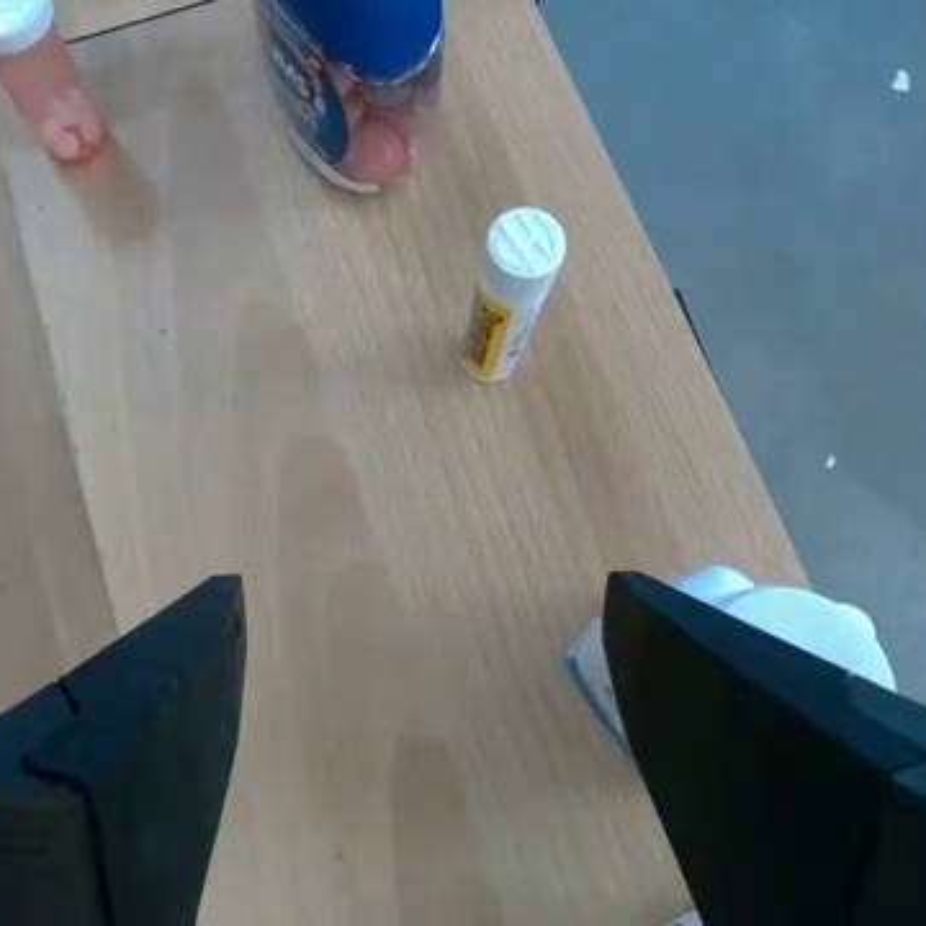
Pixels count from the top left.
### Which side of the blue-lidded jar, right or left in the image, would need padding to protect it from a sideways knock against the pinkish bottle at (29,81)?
left

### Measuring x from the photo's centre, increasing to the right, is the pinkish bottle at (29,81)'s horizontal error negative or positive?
negative

